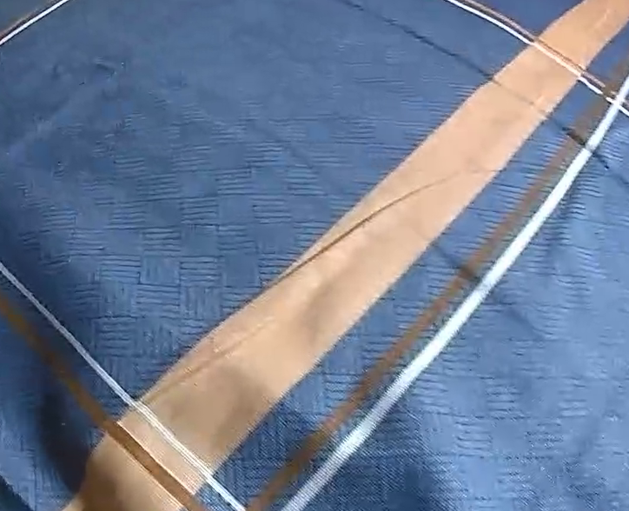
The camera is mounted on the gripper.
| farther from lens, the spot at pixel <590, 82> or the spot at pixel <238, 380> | The spot at pixel <590, 82> |
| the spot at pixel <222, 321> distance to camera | 14.0 cm |
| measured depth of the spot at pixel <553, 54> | 22.0 cm |
